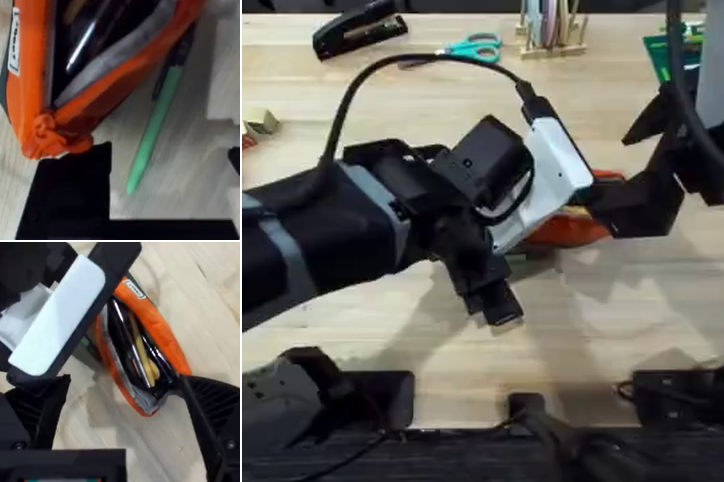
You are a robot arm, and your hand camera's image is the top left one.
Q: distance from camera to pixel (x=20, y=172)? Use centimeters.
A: 23.2 centimeters
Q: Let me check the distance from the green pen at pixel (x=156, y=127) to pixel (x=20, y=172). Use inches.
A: 5.0 inches
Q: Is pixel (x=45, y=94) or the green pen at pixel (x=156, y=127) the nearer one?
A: pixel (x=45, y=94)
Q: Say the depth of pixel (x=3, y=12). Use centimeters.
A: 18.8 centimeters
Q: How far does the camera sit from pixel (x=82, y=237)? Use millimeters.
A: 102 millimeters
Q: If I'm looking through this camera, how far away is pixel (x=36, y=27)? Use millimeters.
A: 126 millimeters
